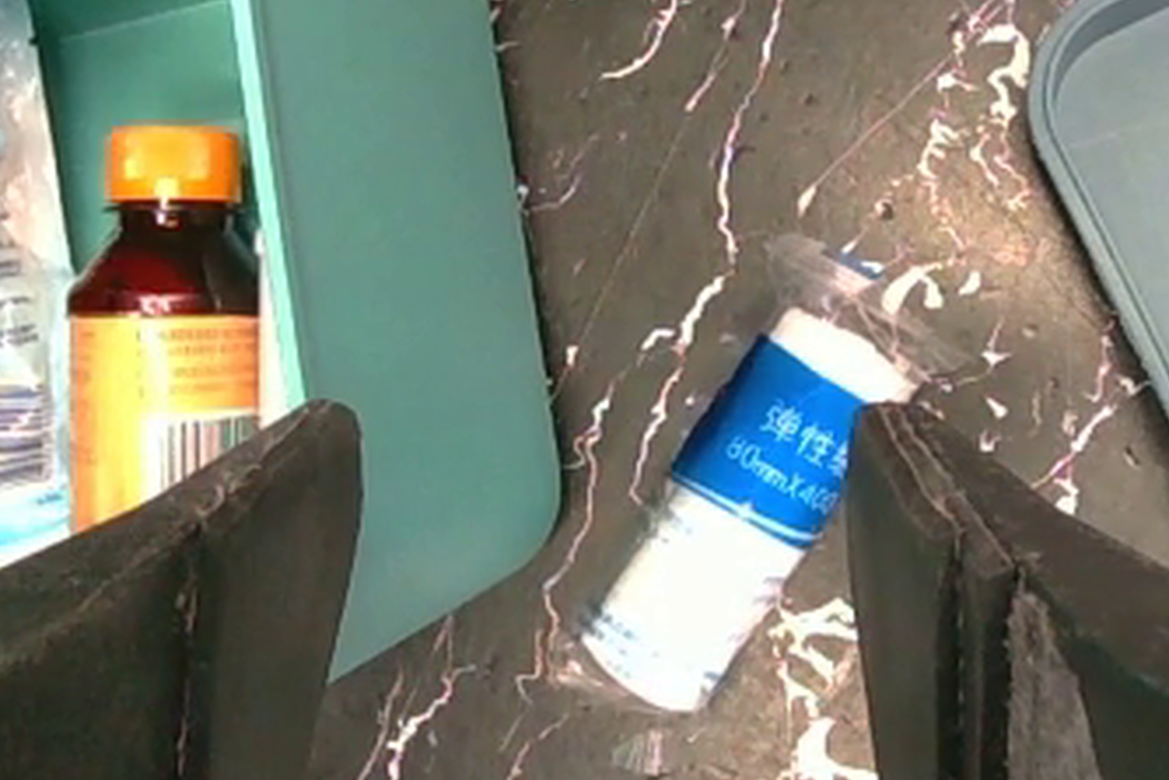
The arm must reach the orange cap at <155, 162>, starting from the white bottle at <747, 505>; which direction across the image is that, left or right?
Left.
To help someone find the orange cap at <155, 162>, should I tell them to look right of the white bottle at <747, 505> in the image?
No.
